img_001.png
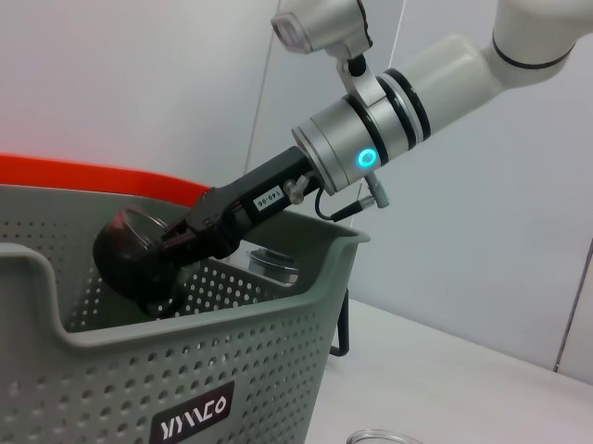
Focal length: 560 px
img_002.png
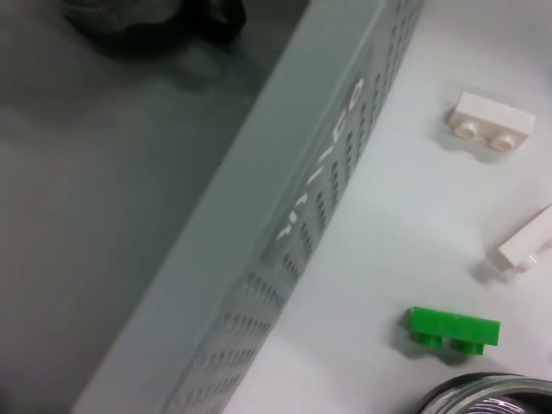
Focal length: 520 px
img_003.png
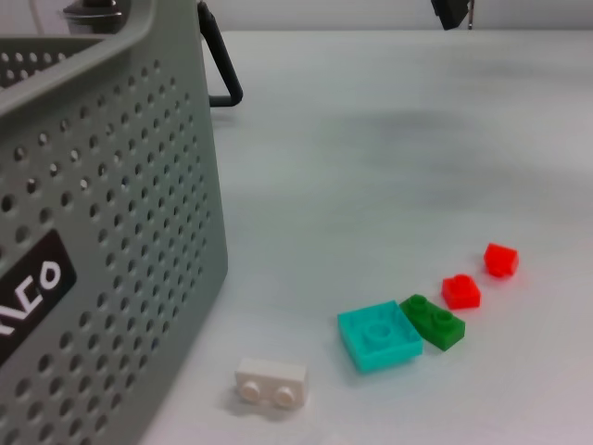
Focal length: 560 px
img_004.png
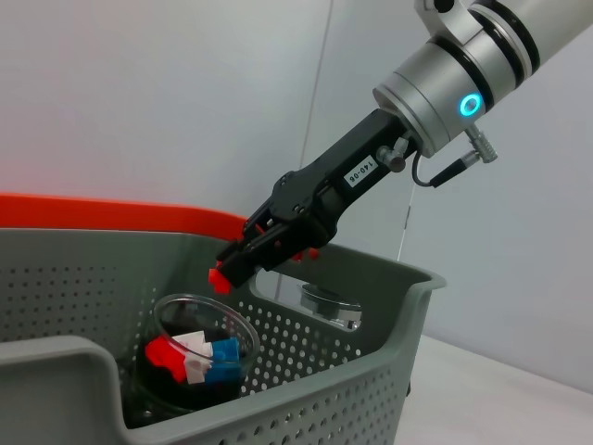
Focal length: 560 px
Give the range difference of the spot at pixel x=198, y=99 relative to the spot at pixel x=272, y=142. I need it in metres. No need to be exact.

Approximately -0.10 meters.

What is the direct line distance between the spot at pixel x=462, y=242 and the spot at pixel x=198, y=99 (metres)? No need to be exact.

It comes to 0.57 meters.

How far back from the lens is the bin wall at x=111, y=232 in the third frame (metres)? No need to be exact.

I'd estimate 0.20 meters.

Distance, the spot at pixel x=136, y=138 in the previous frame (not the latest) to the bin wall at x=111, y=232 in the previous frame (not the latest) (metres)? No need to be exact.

Around 0.04 meters.

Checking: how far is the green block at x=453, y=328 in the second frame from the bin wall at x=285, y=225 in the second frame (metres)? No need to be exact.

My estimate is 0.11 meters.

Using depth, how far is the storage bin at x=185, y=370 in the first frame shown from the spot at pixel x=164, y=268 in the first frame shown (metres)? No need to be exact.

About 0.17 meters apart.

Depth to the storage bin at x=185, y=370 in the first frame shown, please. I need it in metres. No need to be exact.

Somewhere near 0.27 meters.

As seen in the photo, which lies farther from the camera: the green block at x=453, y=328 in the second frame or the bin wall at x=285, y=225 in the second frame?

I'd go with the green block.

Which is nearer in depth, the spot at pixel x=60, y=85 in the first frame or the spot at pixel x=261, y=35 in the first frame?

the spot at pixel x=60, y=85 in the first frame

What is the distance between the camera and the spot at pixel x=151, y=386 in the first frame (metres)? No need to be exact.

Looks like 0.26 meters.

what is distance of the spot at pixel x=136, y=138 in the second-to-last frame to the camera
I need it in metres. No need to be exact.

About 0.21 meters.

